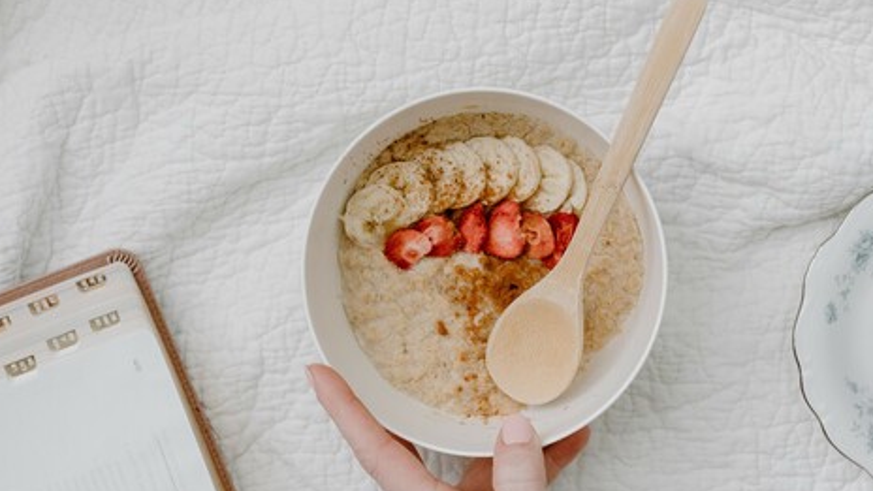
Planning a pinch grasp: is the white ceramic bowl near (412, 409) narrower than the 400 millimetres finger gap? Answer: yep
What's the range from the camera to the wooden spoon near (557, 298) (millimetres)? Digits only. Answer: 617
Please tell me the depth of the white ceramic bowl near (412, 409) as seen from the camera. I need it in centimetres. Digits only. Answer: 64.0
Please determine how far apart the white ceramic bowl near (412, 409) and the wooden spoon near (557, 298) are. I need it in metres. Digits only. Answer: 0.080
